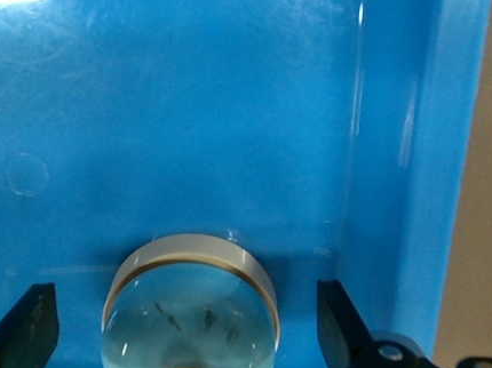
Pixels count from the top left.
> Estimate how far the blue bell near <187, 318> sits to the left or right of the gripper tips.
My estimate is 0.002m to the right.
